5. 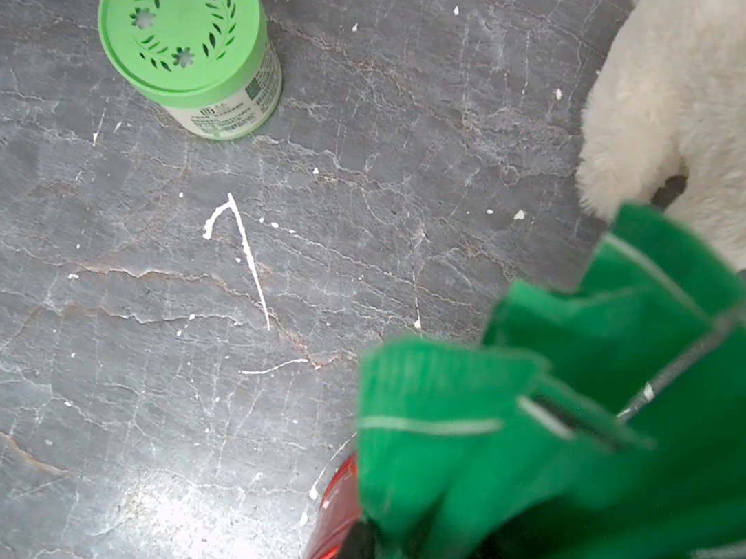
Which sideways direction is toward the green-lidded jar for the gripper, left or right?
left

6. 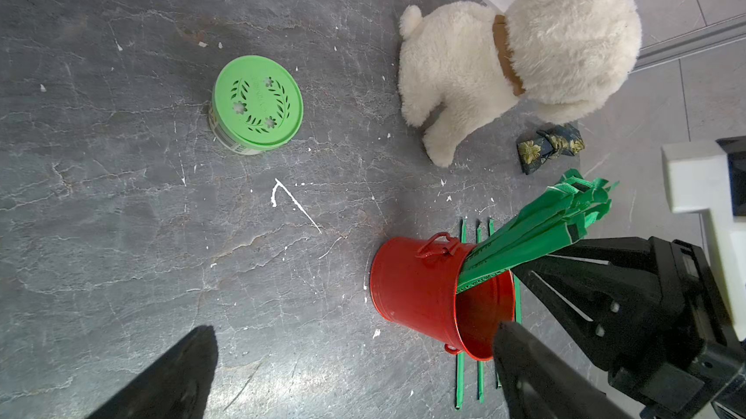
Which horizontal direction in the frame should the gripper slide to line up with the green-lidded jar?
left

